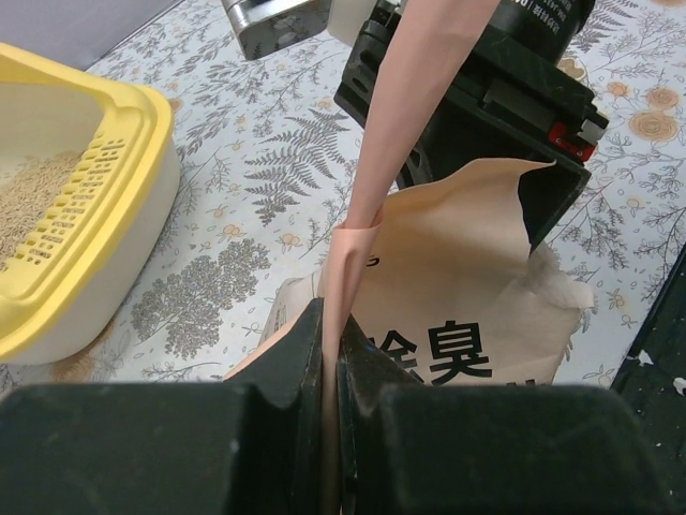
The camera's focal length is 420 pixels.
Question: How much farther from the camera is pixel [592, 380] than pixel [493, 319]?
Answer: About 131 mm

